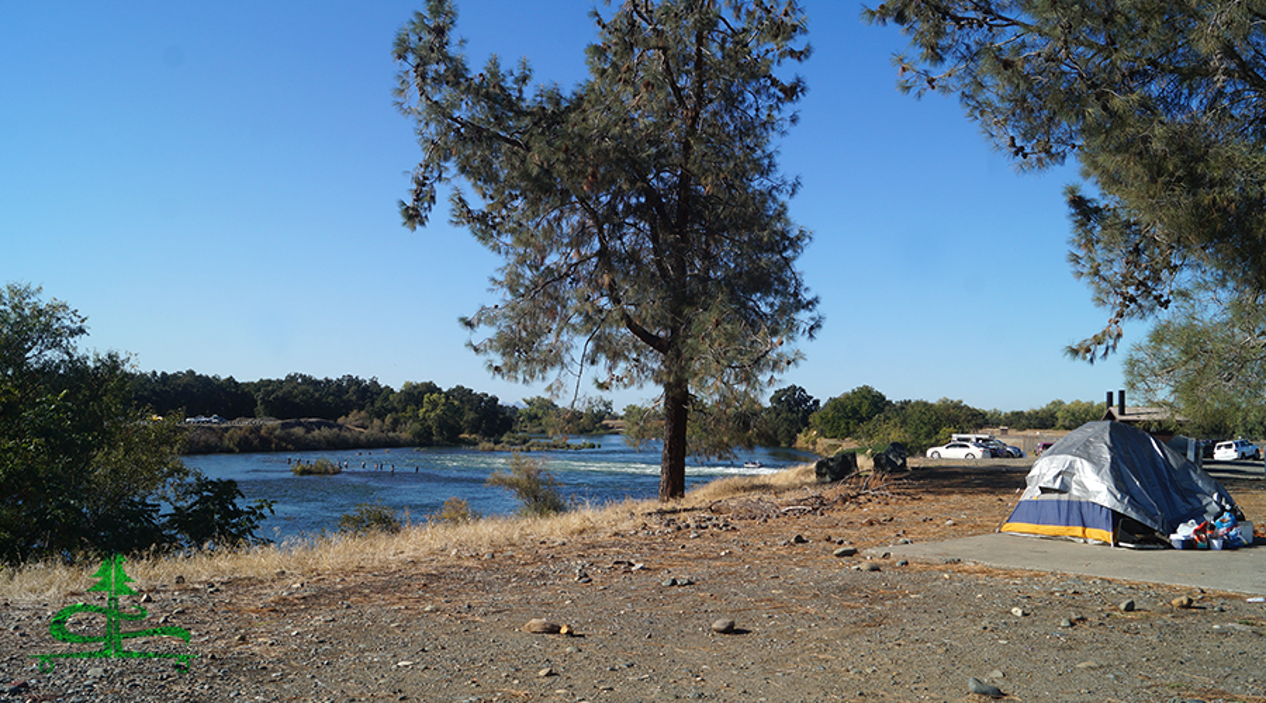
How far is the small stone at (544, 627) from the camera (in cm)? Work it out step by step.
Endpoints: (523, 625), (561, 627)
True size ≈ 26.9 cm
Apparent size = √((561 - 523)² + (627 - 625)²) = 38 px
Focal length ≈ 780 px
Depth = focal length · true size / apparent size = 780 · 26.9 / 38 = 552.2 cm
